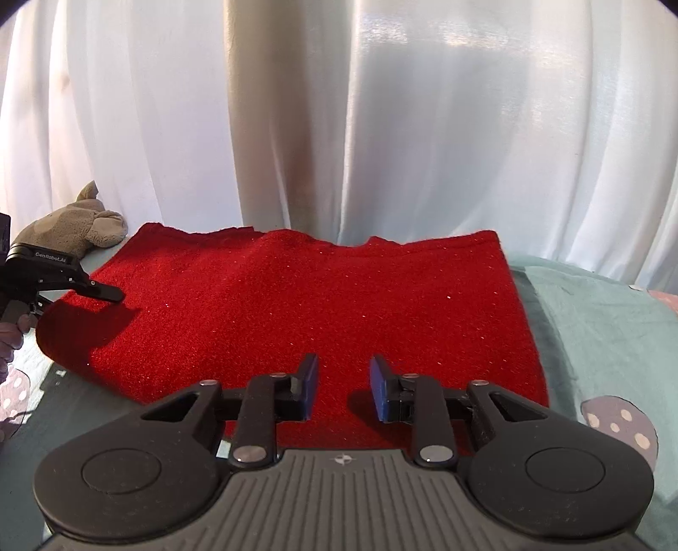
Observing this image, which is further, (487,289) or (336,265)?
(336,265)

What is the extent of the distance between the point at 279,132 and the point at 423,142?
0.19 meters

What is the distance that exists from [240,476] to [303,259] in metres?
0.26

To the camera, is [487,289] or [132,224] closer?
[487,289]

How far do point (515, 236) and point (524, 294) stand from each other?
132 millimetres

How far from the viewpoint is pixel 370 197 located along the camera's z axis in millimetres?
416

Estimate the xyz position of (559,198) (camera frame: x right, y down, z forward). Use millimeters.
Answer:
(299, -121, 349)

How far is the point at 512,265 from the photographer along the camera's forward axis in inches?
14.03

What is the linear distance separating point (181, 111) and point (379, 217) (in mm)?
342

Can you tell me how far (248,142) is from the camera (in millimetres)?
386

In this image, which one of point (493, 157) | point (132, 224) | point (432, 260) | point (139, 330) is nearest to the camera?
point (139, 330)

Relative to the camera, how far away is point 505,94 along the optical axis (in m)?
0.29

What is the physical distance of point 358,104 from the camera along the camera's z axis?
1.094ft

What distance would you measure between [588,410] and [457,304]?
153mm

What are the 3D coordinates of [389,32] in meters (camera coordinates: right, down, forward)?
(0.054, -0.292, 0.275)

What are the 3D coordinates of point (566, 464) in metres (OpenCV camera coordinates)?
(0.045, 0.036, 0.044)

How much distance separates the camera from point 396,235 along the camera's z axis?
0.45 m

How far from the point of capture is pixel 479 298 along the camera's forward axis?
25.0 cm

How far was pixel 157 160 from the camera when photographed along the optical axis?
0.44m

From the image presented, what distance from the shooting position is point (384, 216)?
43.3 centimetres

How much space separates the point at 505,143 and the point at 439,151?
8.9 centimetres

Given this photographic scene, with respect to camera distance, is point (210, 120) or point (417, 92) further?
point (210, 120)

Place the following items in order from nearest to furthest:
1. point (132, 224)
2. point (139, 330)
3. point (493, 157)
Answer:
point (139, 330), point (493, 157), point (132, 224)
